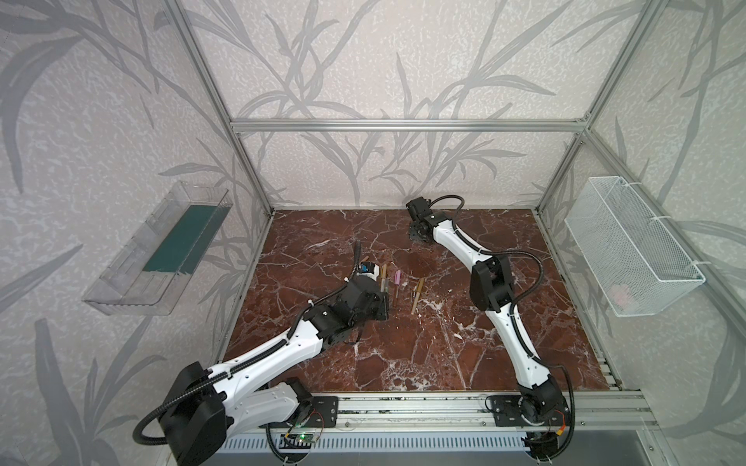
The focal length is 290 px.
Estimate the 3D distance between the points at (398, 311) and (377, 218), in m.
0.42
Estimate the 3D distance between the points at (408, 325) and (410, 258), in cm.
27.1
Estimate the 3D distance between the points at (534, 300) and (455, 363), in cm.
35.6
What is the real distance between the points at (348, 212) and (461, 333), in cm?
66.1
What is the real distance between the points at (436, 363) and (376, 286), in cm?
37.2
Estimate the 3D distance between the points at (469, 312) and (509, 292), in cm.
28.0
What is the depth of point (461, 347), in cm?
86.6
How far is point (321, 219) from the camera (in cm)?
120.9
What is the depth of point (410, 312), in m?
0.93
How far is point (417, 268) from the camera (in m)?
1.04
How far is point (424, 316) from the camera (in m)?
0.93
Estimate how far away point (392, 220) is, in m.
1.21
